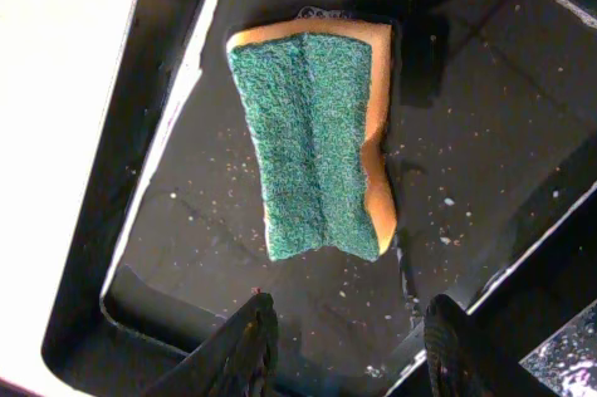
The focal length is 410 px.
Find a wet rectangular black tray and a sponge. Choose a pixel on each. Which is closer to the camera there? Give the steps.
Wet rectangular black tray: at (527, 99), depth ~ 16.2 cm
Sponge: at (309, 63), depth ~ 12.8 cm
Comparison: 12.8 < 16.2
Closer to the camera: sponge
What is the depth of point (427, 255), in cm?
20.2
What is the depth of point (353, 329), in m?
0.230
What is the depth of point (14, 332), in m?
0.254
